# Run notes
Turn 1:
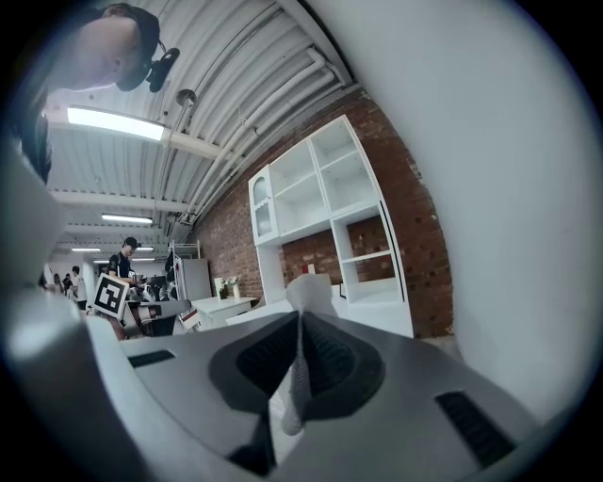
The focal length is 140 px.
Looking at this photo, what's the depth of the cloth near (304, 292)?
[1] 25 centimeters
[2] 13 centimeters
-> 2
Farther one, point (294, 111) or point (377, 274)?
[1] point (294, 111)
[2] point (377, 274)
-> 1
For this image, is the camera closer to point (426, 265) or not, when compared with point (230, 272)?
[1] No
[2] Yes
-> 2
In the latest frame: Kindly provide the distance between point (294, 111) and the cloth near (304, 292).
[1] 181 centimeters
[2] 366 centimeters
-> 1
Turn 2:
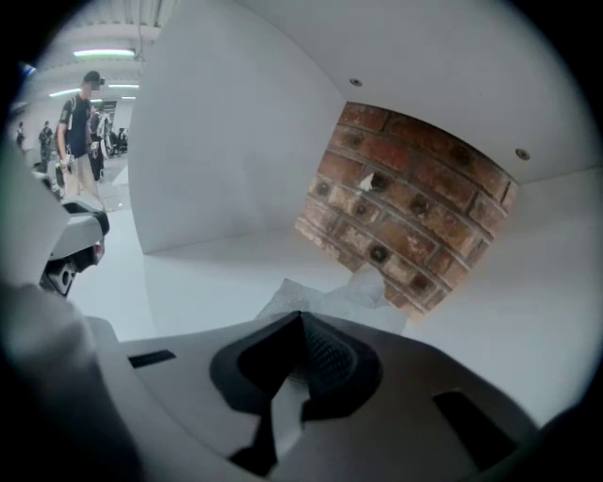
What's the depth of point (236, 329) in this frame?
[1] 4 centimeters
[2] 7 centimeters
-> 2
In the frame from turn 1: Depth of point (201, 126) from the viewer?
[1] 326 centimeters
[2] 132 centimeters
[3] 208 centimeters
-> 2
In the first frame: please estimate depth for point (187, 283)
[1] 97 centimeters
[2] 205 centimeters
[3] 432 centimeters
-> 2
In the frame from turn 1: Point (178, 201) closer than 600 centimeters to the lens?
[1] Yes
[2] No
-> 1
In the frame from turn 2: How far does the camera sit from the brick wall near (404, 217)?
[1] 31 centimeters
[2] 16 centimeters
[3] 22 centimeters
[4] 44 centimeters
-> 3
